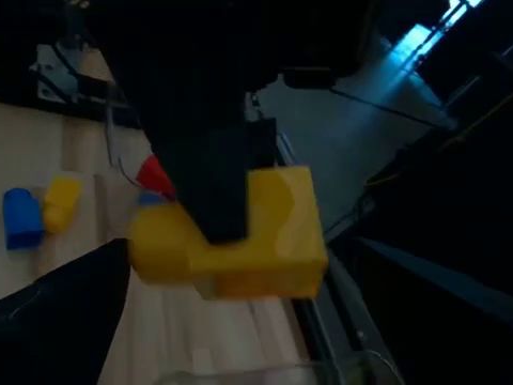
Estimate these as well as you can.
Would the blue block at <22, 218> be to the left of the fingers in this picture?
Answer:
yes
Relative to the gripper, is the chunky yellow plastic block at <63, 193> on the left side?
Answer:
yes
